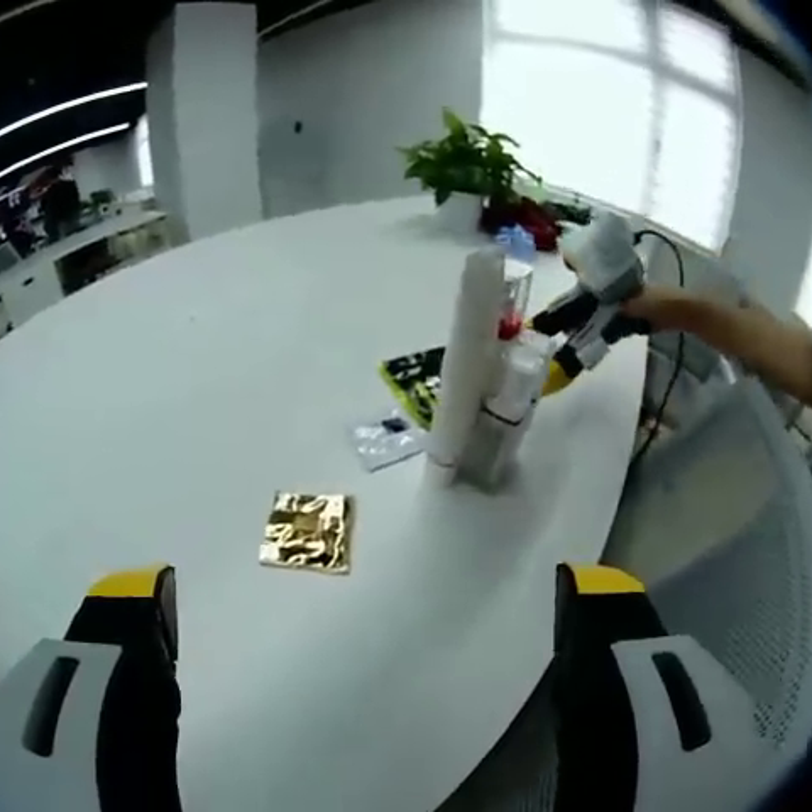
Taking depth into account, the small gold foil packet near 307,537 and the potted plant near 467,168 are 94 centimeters apart.
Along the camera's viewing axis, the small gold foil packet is 25 centimeters out.
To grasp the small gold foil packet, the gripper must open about 6 centimeters.
